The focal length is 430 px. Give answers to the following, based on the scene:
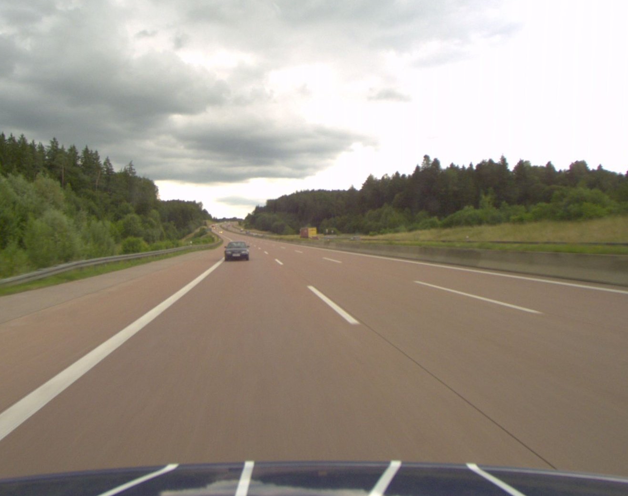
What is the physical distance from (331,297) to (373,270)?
351 inches

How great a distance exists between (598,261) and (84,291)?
631 inches

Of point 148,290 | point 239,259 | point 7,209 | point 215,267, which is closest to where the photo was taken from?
point 148,290

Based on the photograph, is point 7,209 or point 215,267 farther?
point 7,209

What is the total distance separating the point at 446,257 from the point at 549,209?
1836 inches

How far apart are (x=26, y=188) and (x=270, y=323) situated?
62.8m

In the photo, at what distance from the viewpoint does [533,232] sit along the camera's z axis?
57.1 m

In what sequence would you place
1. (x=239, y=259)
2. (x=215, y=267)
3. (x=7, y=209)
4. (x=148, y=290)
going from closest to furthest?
(x=148, y=290) → (x=215, y=267) → (x=239, y=259) → (x=7, y=209)

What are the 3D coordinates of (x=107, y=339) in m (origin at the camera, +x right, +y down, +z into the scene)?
(-3.60, 1.58, 7.01)

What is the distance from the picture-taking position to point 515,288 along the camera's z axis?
13.7 m

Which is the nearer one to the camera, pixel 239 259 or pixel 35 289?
pixel 35 289

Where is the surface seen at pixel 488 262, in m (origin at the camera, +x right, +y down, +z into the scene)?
(7.14, 0.62, 19.75)

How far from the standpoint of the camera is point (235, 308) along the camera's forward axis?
33.1 ft

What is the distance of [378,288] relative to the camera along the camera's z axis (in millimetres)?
13968

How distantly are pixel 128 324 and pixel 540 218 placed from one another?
64.4 meters

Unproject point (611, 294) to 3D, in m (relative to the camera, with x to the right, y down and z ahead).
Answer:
(7.42, 1.18, 12.44)

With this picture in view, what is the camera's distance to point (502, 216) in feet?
234

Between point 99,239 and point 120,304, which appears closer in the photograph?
point 120,304

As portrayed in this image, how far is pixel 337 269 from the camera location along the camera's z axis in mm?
21573

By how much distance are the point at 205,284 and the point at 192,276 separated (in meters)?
3.39

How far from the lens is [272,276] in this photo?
18.5m

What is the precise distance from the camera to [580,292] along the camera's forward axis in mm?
12815

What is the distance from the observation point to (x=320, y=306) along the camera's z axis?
10692mm
